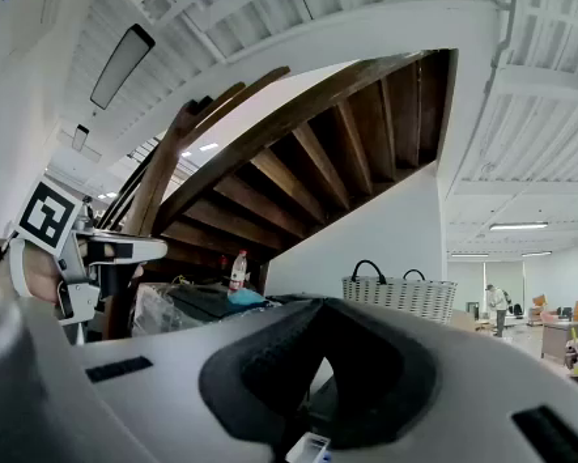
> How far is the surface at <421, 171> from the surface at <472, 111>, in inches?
Just about 36.2 inches.
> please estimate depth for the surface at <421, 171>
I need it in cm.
170.2 centimeters from the camera.
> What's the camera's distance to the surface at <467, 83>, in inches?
Roughly 25.8 inches from the viewpoint.
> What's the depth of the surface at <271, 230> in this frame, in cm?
Estimated at 202.3 centimeters.
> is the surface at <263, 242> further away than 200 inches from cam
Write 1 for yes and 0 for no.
0
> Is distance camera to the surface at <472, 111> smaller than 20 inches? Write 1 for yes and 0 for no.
0
